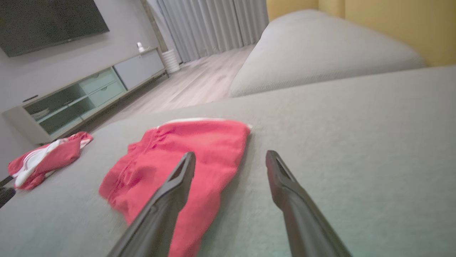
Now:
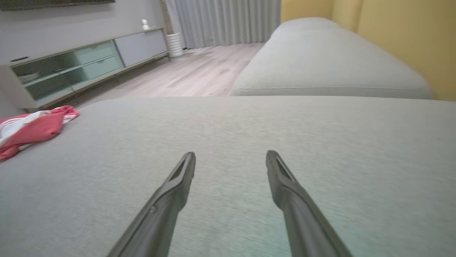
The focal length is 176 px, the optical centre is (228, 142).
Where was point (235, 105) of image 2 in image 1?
[232, 106]
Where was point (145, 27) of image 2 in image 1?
[141, 49]
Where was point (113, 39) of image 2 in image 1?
[112, 66]
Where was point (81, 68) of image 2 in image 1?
[87, 98]
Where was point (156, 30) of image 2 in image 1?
[151, 50]
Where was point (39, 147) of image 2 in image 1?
[62, 172]
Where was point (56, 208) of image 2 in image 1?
[85, 219]
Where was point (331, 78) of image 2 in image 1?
[322, 66]
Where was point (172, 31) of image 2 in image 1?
[166, 49]
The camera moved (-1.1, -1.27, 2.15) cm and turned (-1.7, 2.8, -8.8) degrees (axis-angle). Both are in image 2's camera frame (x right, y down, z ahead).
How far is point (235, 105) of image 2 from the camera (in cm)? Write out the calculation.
In image 1: (232, 106)
Lens distortion: small
With the camera's turn undone = (232, 106) rotated by (1.7, -2.8, 8.8) degrees = (229, 101)
Parallax in x = 229 − 235 = -6 px, too small to triangulate
Depth ≈ 34.0 cm
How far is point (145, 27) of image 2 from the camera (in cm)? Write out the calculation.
In image 1: (141, 49)
Lens distortion: small
With the camera's turn undone = (141, 49) rotated by (1.7, -2.8, 8.8) degrees = (145, 26)
Parallax in y = 26 − 27 = -1 px, too small to triangulate
Depth ≈ 248.5 cm
